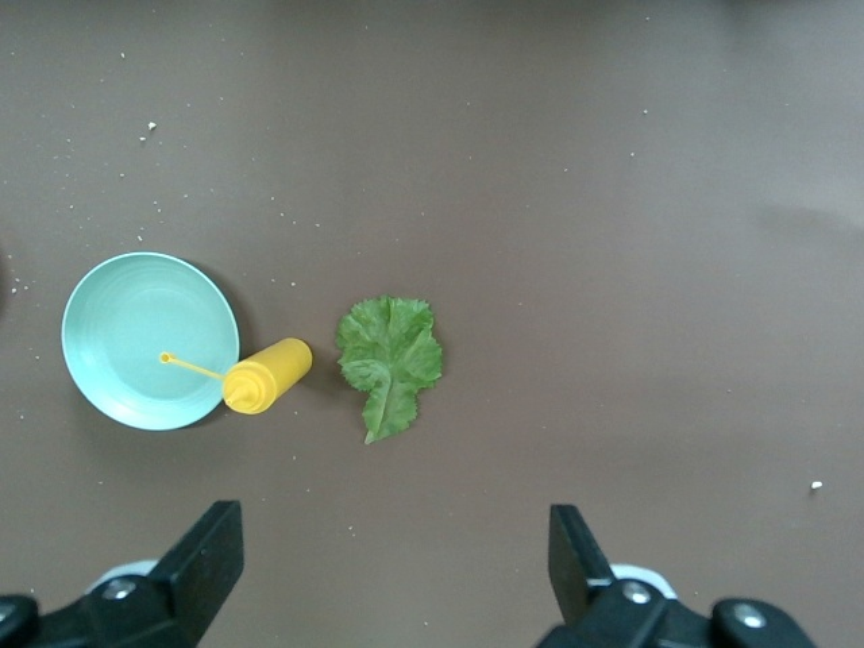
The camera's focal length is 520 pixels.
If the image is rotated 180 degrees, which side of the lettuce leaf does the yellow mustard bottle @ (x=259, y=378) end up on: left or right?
right

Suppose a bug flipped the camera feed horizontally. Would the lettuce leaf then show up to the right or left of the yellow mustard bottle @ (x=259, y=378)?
left

